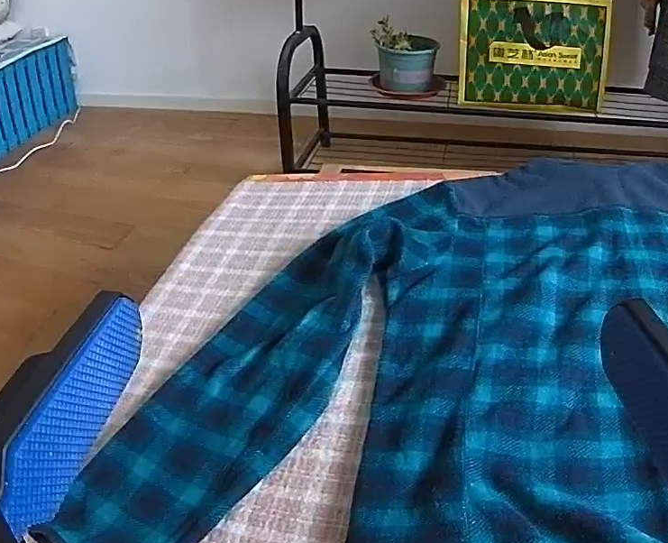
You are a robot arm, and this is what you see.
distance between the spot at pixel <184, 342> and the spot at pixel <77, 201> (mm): 1023
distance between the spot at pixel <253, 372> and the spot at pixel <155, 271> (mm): 700
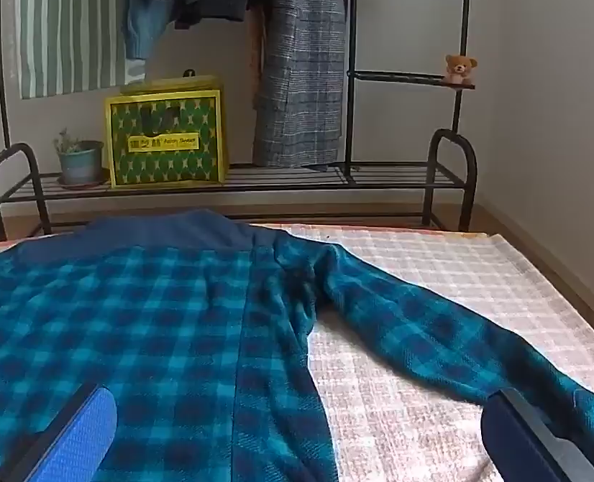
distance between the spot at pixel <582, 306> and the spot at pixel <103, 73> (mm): 1586
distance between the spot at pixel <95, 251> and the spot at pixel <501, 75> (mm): 1615
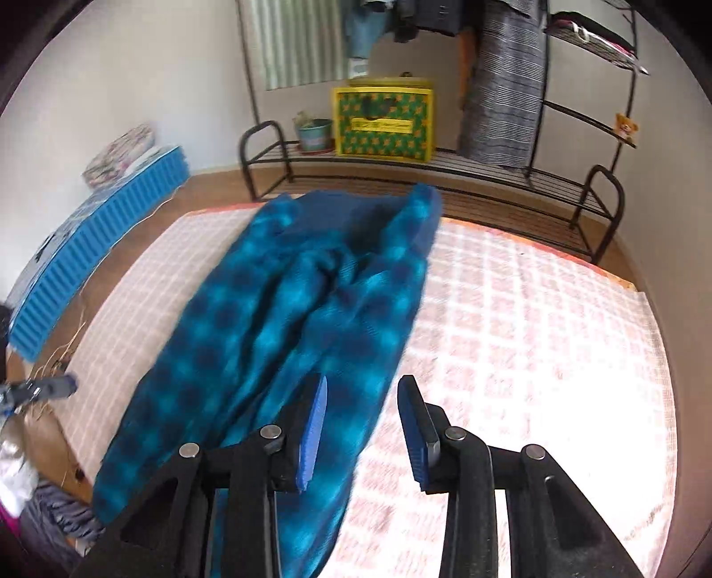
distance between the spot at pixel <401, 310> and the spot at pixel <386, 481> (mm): 184
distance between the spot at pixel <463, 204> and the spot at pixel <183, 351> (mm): 1109
